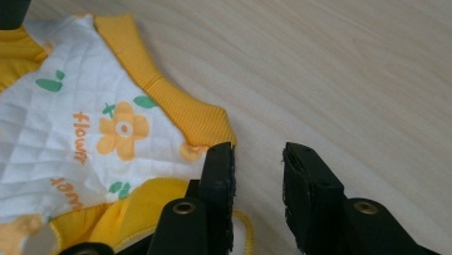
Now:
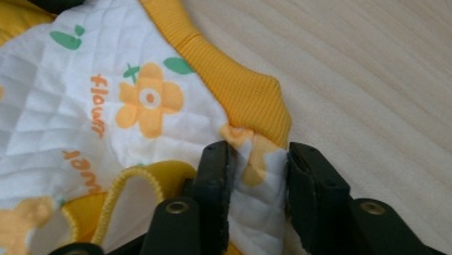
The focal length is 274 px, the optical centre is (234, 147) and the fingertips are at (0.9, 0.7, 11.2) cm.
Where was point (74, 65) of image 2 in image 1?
[58, 105]
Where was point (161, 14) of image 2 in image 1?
[131, 62]
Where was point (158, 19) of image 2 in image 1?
[129, 66]
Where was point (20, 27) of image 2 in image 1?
[12, 78]
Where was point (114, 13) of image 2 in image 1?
[91, 60]
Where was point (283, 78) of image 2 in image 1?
[228, 108]
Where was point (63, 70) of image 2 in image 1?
[48, 110]
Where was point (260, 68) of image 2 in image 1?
[210, 100]
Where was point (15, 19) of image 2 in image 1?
[8, 72]
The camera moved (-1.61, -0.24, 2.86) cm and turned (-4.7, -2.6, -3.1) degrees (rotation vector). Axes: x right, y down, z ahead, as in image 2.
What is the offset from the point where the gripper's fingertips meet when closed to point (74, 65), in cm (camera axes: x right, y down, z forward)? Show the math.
Match in image 1: (58, 105)
Lens distortion: small
Corrected for the turn = (58, 105) rotated by (4.7, 2.6, 3.1) degrees = (75, 74)
Parallax in y = 74 − 65 = 9 px, too small to triangulate
Depth ≈ 11.8 cm
Right of the camera = (x − centre x) × depth / focal length = (74 − 234) × 11.8 / 274 = -6.9 cm
Down from the camera = (y − centre y) × depth / focal length = (65 − 147) × 11.8 / 274 = -3.5 cm
Offset = (right, down, depth) − fingertips = (-6.9, -3.5, 11.8) − (0.9, 0.7, 11.2) = (-7.8, -4.2, 0.6) cm
Is that point where the fingertips would close? no
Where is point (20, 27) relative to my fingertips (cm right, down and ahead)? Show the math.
Match in image 1: (12, 78)
Lens distortion: small
Corrected for the turn = (12, 78) rotated by (4.7, 2.6, 3.1) degrees = (31, 45)
Parallax in y = 45 − 27 = 18 px
Pixels from centre = 45 − 147 = -102 px
Depth = (focal length × move down − pixels from centre × move ahead) / parallax = (274 × (-0.24) − (-102) × 2.86) / 18 = (-65.76 − (-291.72)) / 18 = 225.96 / 18 = 12.6 cm
Right of the camera = (x − centre x) × depth / focal length = (20 − 234) × 12.6 / 274 = -9.8 cm
Down from the camera = (y − centre y) × depth / focal length = (27 − 147) × 12.6 / 274 = -5.5 cm
Offset = (right, down, depth) − fingertips = (-9.8, -5.5, 12.6) − (0.9, 0.7, 11.2) = (-10.7, -6.2, 1.4) cm
Is that point where the fingertips would close? no
